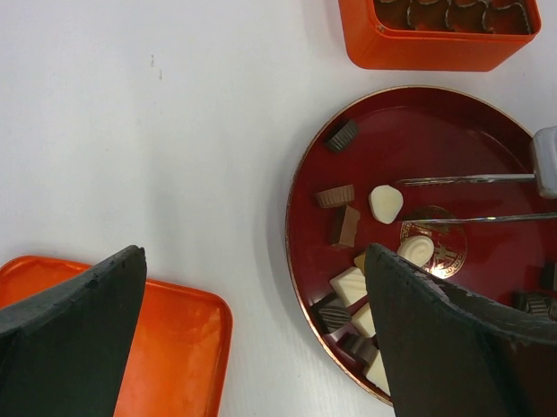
Pulling the orange box @ (380, 47) to centre it in the picture: is the leading edge its right or left side?
Answer:
left
If a tool sits on the right side of the gold emblem in the camera's view and pushes it sideways, will the gold emblem move away from the gripper?
Answer:
no
Nudging the gold emblem sideways with fingers on its left side in the camera's view: toward the gripper or away from the gripper?
Answer:
away from the gripper
Is less or more of the orange lid found on the photo's right half than on its left half?
Answer:
less
